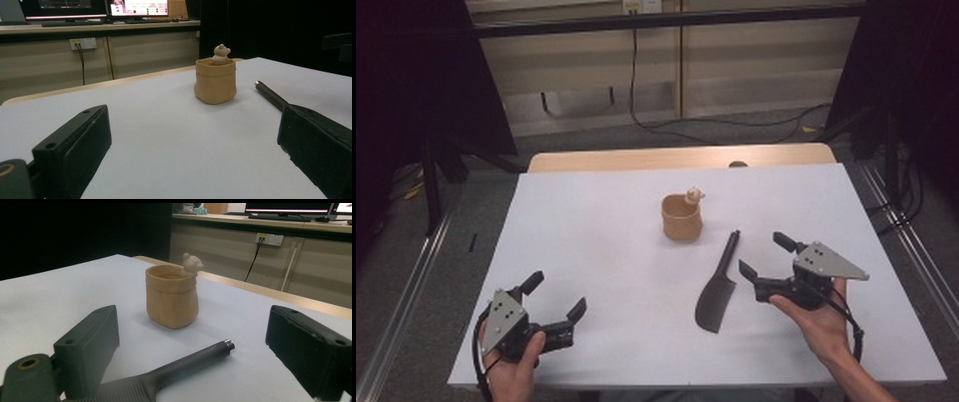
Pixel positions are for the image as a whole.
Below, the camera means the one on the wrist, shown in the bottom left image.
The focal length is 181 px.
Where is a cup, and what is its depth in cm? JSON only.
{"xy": [172, 302], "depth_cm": 24.8}
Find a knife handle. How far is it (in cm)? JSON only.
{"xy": [195, 357], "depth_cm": 19.9}
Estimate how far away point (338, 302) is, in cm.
114.3
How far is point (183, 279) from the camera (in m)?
0.240
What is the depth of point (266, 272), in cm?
136.3
